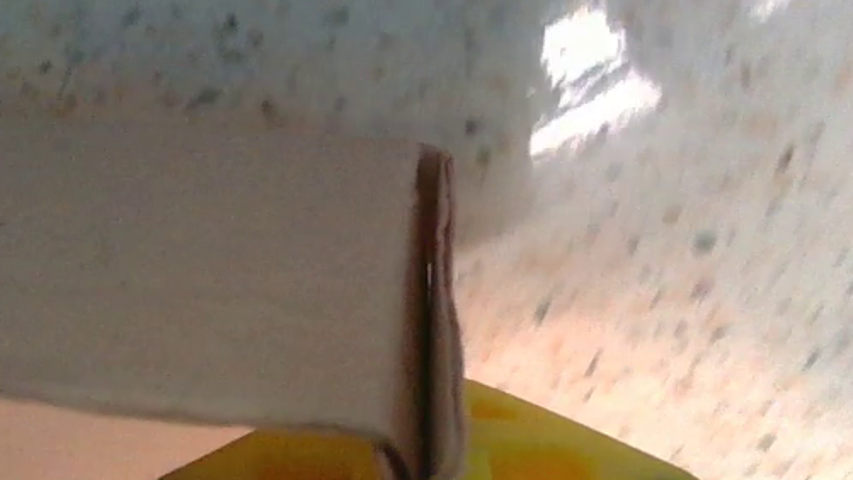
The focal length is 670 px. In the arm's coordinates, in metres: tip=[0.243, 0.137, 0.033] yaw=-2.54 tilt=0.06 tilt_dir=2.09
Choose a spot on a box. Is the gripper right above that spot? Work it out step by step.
Box: pixel (138, 264)
Going straight down, the gripper lands at: (422, 304)
Offset right in the picture ≈ -0.029 m
Offset up in the picture ≈ 0.033 m
Picture right, in the arm's axes = (cos(yaw), sin(yaw)) = (cos(-2.54), sin(-2.54)) = (-0.824, -0.566)
Picture up, in the arm's axes = (-sin(yaw), cos(yaw)) = (0.566, -0.824)
Move = offset right · picture right + offset up · picture up = -0.029 · (-0.824, -0.566) + 0.033 · (0.566, -0.824) = (0.043, -0.011) m
New position = tip + move = (0.243, 0.137) + (0.043, -0.011) = (0.286, 0.126) m
Length of the move = √(0.043² + (-0.011)²) = 0.044 m
Lined up (within 0.02 m)? 0.044 ≥ 0.02, so no
